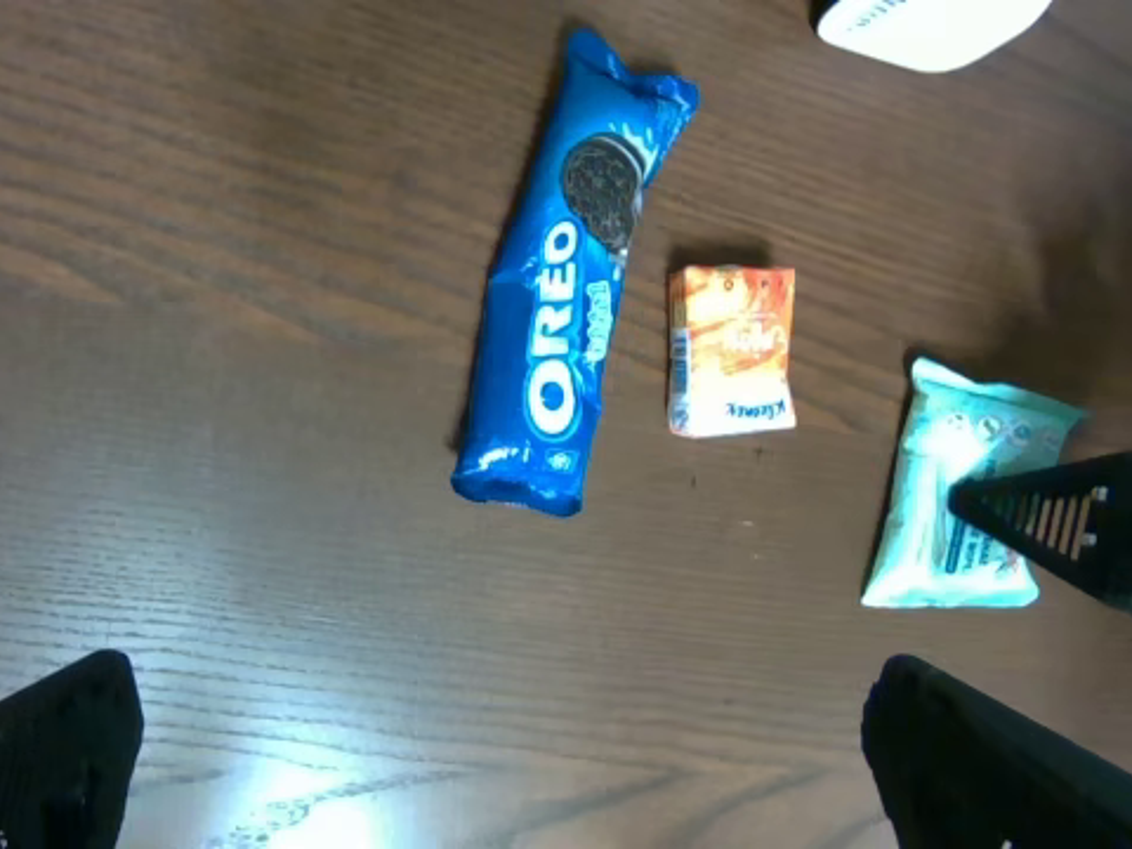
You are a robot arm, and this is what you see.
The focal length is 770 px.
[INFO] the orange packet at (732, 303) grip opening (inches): 2.0
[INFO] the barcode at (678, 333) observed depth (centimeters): 33.8
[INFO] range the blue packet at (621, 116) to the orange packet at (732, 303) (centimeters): 9.1
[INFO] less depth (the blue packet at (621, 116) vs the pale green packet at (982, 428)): blue packet
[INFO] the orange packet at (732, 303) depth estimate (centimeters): 33.1
